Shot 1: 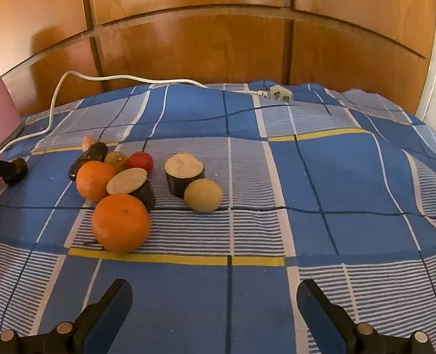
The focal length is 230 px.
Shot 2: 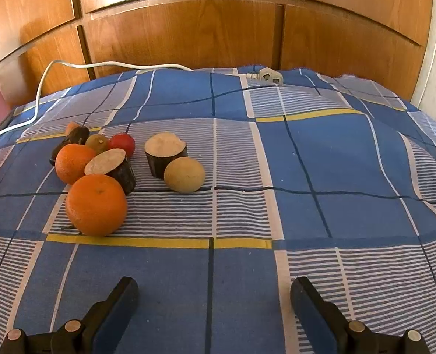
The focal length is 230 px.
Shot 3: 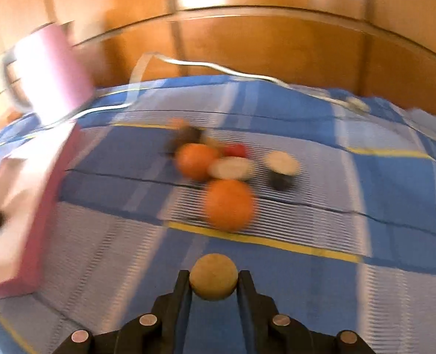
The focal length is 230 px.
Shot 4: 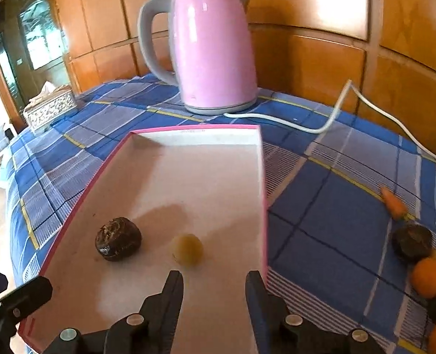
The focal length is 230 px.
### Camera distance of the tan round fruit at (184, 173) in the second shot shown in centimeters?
Roughly 15.3 cm.

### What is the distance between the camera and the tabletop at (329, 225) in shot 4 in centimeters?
It's roughly 20.0 cm from the lens.

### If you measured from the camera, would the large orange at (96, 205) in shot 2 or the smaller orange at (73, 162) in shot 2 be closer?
The large orange is closer to the camera.

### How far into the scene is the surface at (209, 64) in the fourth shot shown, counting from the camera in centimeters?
The depth is 33.9 cm.

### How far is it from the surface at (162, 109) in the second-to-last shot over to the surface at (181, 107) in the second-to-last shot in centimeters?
approx 3.0 cm

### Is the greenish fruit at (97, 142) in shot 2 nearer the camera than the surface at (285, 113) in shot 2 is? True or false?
True

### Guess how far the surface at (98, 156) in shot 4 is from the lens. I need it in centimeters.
Approximately 33.5 cm.

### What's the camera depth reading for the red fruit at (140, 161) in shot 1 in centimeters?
Close to 19.8 cm.

